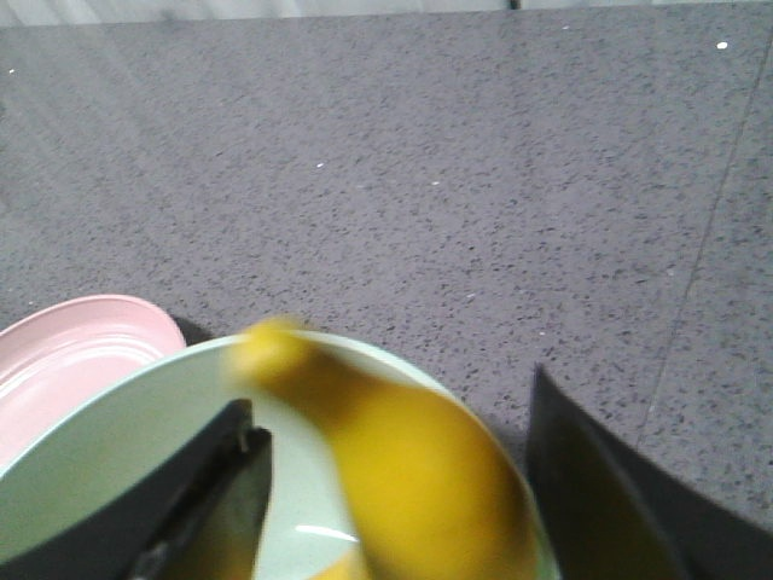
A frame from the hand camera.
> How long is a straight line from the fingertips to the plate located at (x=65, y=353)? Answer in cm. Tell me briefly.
Close to 30.8 centimeters.
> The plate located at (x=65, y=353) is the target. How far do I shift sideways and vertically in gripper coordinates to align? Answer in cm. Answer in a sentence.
It's 19.3 centimeters left and 9.8 centimeters down.
